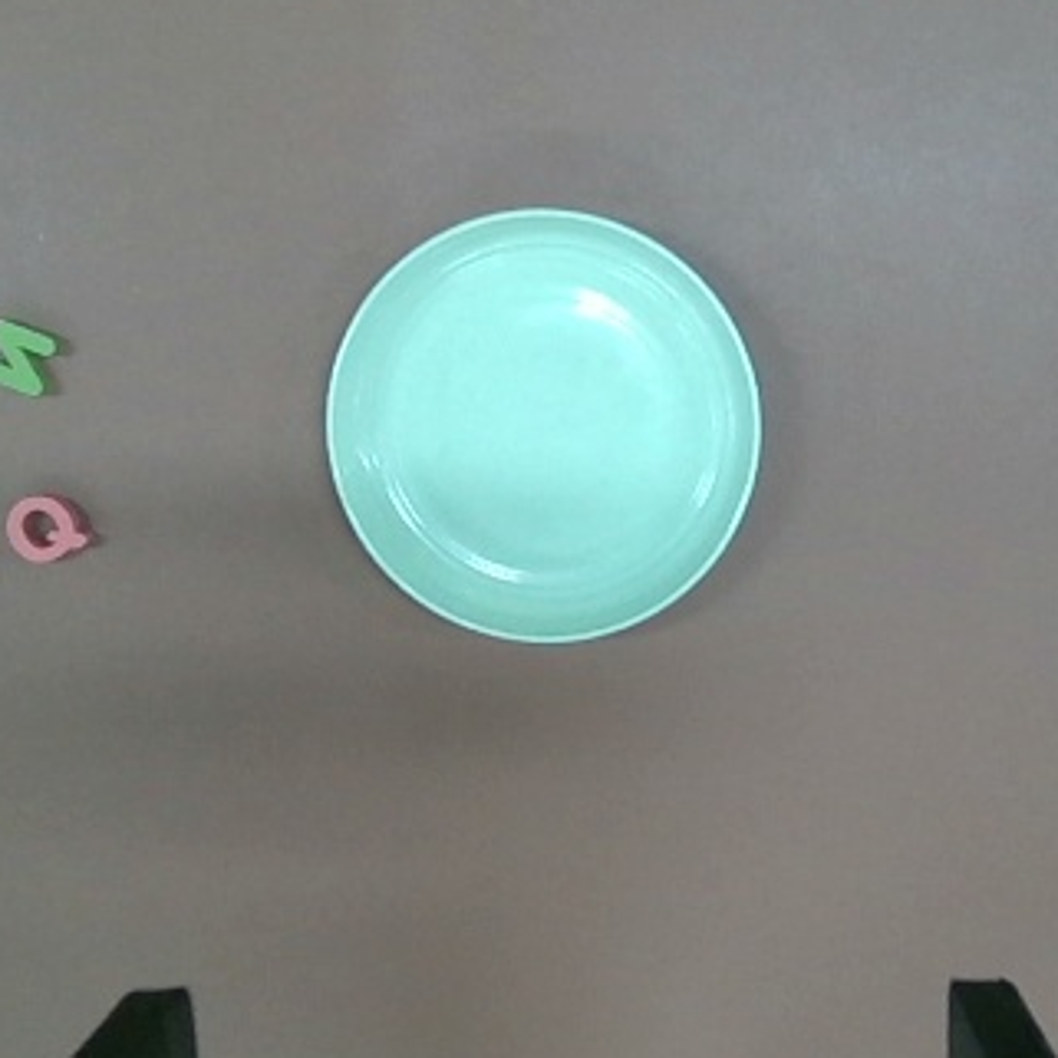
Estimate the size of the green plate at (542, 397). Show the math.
Real span ≈ 19.6 cm
Edge pixels: (389, 272), (695, 578)
Apparent span = √((695 − 389)² + (578 − 272)²) = 433 px
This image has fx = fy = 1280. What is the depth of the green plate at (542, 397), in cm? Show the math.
Depth = focal length × real span ÷ apparent span = 1280 × 19.6 ÷ 433 = 57.9 cm
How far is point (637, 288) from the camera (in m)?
0.590
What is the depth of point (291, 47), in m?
0.577
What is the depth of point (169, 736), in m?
0.636
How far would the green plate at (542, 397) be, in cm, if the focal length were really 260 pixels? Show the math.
Depth = focal length × real span ÷ apparent span = 260 × 19.6 ÷ 433 = 11.8 cm
